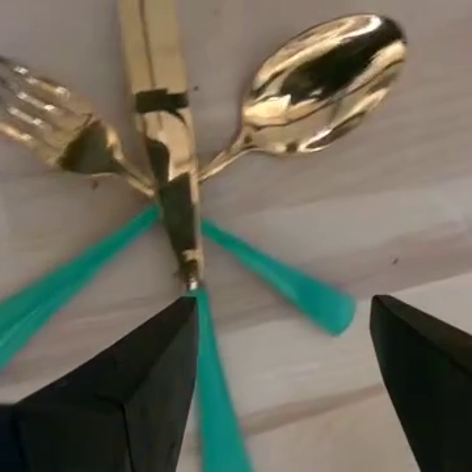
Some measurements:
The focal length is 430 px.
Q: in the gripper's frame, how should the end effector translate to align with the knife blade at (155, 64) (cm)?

4cm to the left, then 6cm up.

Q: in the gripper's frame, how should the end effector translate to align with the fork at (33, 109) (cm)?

8cm to the left, then 5cm up.

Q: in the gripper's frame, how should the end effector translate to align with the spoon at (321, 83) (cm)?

2cm to the right, then 5cm up.

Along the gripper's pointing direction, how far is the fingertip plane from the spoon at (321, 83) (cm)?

~7cm.

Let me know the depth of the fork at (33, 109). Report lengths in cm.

~14cm.

